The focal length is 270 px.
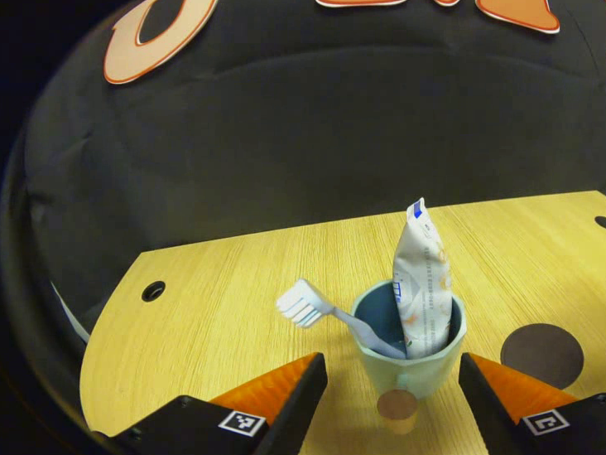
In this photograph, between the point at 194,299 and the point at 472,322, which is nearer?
the point at 472,322

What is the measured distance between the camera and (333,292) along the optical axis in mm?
340

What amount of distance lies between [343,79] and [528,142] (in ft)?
1.165

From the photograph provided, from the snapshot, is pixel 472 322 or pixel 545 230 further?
pixel 545 230

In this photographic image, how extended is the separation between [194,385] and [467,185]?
1.868ft

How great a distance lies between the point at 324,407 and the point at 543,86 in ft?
2.030

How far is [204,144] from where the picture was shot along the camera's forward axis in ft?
1.279

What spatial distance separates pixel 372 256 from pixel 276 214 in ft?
0.639

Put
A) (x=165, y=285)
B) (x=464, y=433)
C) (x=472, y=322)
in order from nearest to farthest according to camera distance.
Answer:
1. (x=464, y=433)
2. (x=472, y=322)
3. (x=165, y=285)

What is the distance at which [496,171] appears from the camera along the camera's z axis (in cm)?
38.7

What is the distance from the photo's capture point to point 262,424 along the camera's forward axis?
0.226 ft

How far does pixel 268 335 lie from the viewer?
303 millimetres

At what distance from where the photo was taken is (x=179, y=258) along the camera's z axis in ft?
1.666

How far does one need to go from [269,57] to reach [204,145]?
6.97 inches

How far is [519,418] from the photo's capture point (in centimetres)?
4.6

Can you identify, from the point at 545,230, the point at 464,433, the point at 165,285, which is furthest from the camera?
the point at 165,285

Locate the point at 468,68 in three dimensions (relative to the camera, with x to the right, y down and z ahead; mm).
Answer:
(219, -288, 278)

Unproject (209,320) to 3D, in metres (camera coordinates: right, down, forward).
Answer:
(-0.146, 0.144, 0.349)

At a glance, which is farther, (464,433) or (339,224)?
(339,224)

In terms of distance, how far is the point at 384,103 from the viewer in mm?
336

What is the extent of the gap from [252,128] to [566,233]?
0.575m

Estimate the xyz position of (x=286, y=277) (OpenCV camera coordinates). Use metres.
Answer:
(-0.028, 0.083, 0.392)

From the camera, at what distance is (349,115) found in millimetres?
354
